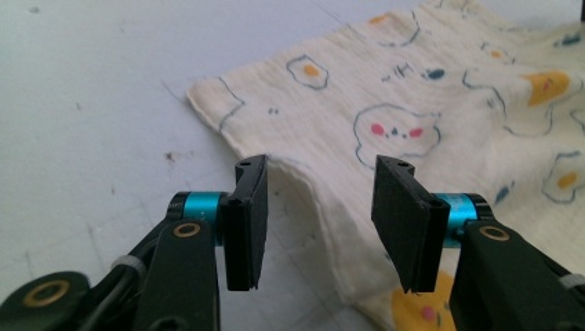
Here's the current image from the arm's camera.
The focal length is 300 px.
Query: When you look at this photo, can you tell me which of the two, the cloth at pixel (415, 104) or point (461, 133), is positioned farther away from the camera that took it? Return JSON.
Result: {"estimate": "cloth at pixel (415, 104)"}
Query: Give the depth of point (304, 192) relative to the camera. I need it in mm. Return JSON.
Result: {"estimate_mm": 122}
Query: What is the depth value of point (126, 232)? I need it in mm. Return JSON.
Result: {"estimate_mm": 117}
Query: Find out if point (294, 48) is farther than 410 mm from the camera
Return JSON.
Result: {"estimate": false}
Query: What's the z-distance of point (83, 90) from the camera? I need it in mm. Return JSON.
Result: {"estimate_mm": 158}
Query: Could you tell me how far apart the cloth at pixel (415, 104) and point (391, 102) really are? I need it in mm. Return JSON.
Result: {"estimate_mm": 17}
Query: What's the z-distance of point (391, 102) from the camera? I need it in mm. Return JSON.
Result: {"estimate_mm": 186}
